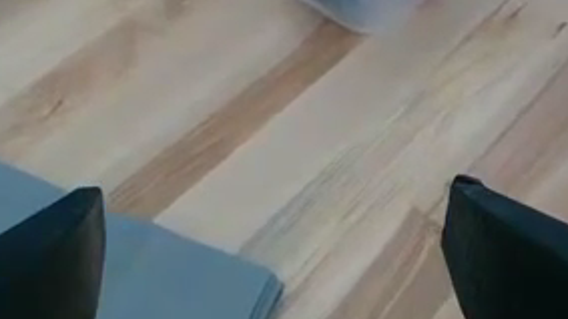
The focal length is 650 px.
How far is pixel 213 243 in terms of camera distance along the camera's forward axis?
331 millimetres

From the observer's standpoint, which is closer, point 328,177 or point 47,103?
point 328,177

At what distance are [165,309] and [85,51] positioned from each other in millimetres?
189

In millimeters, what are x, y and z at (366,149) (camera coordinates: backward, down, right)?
(-360, -6, 43)

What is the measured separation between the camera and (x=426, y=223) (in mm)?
336

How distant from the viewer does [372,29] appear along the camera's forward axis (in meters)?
0.400

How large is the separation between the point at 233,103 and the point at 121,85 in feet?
0.234

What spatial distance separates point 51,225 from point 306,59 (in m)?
0.321

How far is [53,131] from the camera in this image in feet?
1.216

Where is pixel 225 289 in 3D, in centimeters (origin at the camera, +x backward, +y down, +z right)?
(-30.4, 5.9, -2.8)

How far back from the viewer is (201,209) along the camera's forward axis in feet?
1.120

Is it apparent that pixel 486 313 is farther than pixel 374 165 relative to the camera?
No

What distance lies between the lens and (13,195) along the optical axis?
0.330 metres

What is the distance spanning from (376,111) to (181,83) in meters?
0.116

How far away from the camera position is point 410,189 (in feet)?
1.137

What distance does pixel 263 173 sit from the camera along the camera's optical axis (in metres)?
0.353

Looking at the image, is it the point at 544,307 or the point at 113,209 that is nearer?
the point at 544,307
